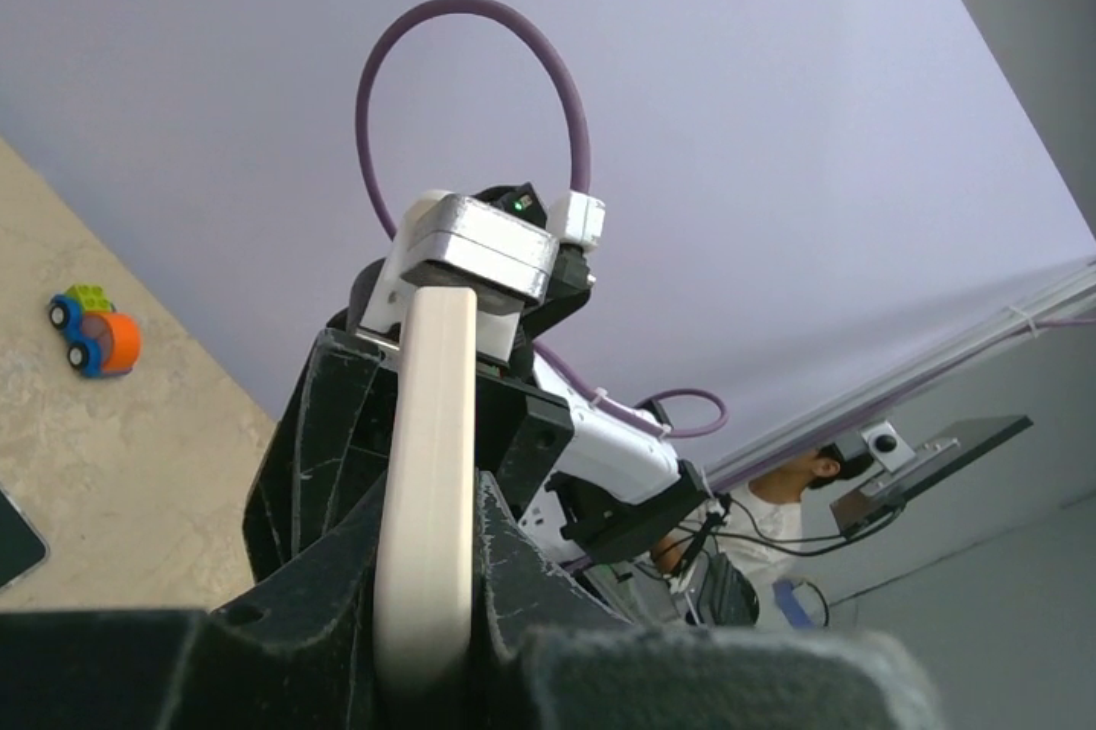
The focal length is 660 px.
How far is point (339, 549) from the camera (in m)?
0.094
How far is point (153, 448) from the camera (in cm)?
68.4
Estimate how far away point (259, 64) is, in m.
0.721
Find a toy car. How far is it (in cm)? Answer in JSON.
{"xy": [101, 332], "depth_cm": 65.2}
